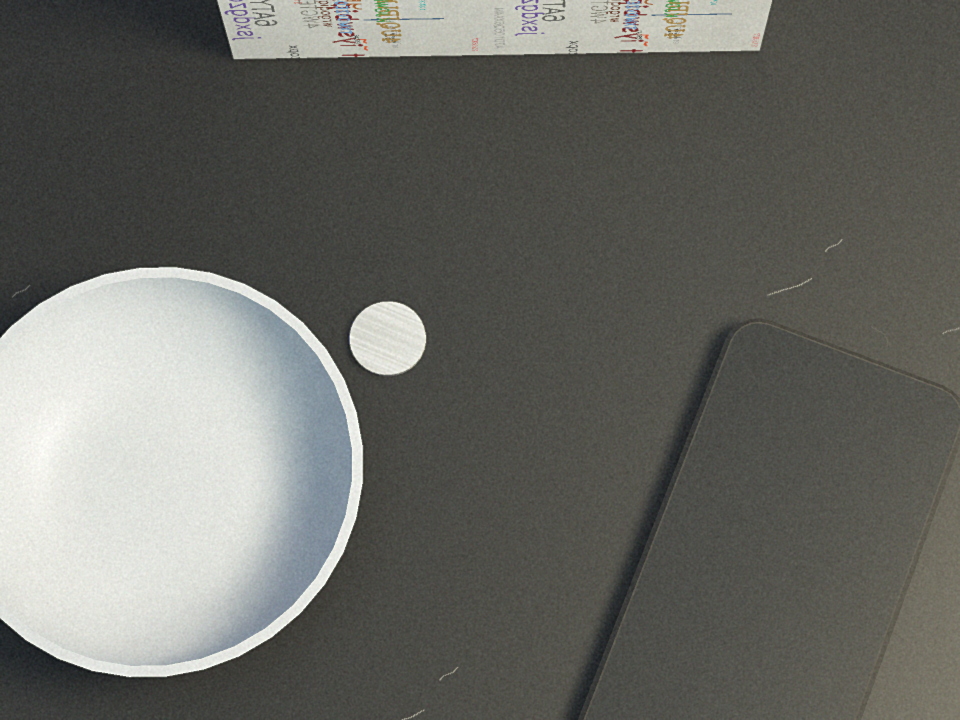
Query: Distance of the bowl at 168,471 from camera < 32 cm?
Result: nope
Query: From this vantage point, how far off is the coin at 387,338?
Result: 73.1 cm
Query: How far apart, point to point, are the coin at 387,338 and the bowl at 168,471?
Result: 7.5 cm
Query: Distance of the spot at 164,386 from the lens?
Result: 72.6 cm
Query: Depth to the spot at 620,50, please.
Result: 75.4 cm
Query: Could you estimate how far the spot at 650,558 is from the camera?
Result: 70.7 cm
